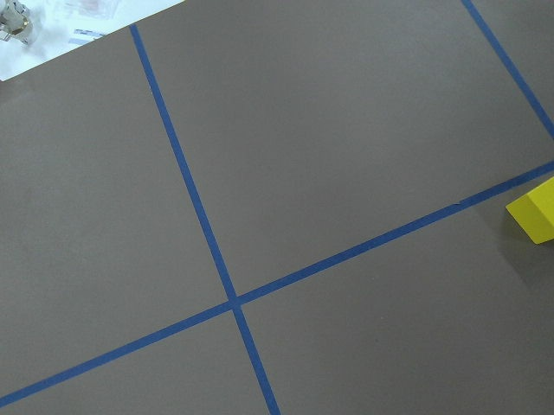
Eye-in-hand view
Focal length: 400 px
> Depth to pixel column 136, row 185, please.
about 19.4 inches
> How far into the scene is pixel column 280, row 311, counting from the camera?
about 17.3 inches
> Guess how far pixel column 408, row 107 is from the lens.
about 18.7 inches
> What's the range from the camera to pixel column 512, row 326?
about 16.1 inches
